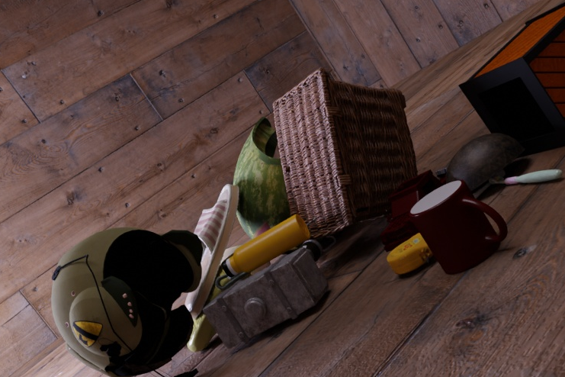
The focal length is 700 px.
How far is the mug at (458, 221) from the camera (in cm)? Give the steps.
Endpoints: (434, 189), (484, 260)
Physical size ≈ 9.8 cm
Size in pixels = √((484 - 434)² + (260 - 189)²) = 87 px
Depth = focal length × physical size / size in pixels = 700 × 9.8 / 87 = 78.9 cm
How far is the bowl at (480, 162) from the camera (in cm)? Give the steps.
Endpoints: (449, 181), (498, 133)
Physical size ≈ 10.0 cm
Size in pixels = √((498 - 449)² + (181 - 133)²) = 69 px
Depth = focal length × physical size / size in pixels = 700 × 10.0 / 69 = 101.4 cm
